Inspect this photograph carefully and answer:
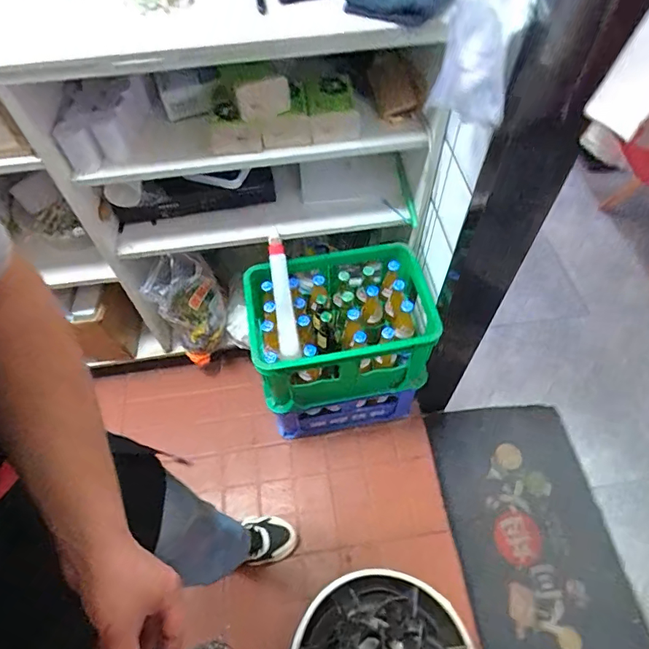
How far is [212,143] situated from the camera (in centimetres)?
88.9

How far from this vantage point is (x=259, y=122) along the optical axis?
0.824 meters

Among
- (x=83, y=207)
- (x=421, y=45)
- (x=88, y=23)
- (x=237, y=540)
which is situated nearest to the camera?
(x=421, y=45)

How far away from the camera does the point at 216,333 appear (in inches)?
52.86

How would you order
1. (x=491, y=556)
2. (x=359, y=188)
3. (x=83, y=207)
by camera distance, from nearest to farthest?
(x=83, y=207) → (x=359, y=188) → (x=491, y=556)

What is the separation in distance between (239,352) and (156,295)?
0.449 m

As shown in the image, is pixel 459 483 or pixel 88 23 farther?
pixel 459 483

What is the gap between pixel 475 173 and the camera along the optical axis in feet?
2.743

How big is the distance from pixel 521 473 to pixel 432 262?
758 millimetres

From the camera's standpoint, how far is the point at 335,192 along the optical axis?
3.813 feet

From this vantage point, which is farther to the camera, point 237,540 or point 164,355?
point 164,355

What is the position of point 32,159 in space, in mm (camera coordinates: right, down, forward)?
(-514, -291, 789)

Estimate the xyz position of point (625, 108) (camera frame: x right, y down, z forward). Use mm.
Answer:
(404, -291, 603)

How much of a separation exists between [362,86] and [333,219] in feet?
0.969

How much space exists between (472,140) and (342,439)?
870 millimetres

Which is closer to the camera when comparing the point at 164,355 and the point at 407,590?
the point at 407,590

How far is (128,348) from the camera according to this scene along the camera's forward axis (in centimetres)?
134.6

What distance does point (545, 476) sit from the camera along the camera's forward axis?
53.82 inches

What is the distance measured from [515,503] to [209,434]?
0.938 m

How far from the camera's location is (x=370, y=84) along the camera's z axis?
94.0 centimetres

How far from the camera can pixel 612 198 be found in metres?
1.799

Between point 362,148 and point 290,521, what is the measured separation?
95.7 cm

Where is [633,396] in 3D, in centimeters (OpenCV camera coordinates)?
(105.5, 24.5, 153.2)
